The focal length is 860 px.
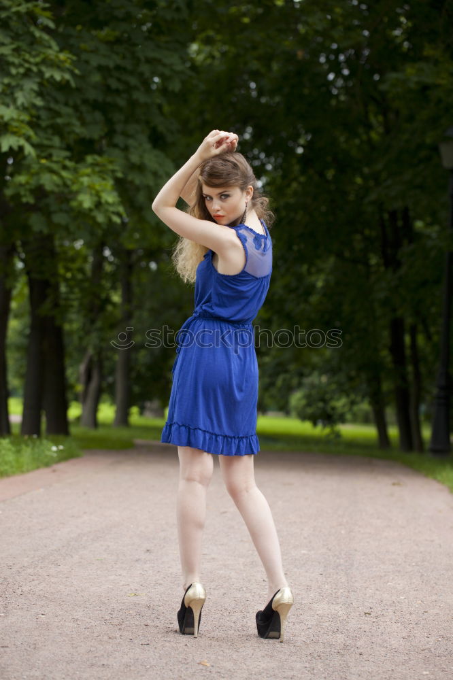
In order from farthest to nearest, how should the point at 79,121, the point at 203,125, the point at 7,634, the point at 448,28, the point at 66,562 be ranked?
the point at 203,125 > the point at 448,28 > the point at 79,121 > the point at 66,562 > the point at 7,634

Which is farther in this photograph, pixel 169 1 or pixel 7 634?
pixel 169 1

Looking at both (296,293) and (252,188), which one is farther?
(296,293)

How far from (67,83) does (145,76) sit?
3.64 feet

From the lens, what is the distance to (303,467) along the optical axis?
39.4 feet

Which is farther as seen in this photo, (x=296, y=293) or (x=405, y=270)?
(x=296, y=293)

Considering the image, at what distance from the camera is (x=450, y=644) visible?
3543mm

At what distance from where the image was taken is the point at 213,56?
17297 mm

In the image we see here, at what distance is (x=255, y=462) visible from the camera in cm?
1241

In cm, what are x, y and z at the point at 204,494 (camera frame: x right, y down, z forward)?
(-9, 65, 365)

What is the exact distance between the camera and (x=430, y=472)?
11.0m

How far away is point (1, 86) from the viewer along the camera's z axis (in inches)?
381

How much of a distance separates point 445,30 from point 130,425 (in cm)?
1666

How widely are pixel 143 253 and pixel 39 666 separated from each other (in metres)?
21.1

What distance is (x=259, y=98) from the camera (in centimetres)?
1723

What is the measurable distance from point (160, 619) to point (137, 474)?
237 inches

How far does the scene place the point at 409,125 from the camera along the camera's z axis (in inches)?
573

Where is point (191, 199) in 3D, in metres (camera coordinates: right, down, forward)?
(-0.16, -0.63, 3.84)

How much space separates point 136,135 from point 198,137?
16.0 feet

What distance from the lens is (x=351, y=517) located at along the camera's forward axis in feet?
23.3

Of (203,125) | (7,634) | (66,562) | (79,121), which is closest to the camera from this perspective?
(7,634)

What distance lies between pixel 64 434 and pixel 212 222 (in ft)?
41.4

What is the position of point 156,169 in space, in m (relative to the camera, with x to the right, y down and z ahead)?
(-0.93, -2.28, 11.54)
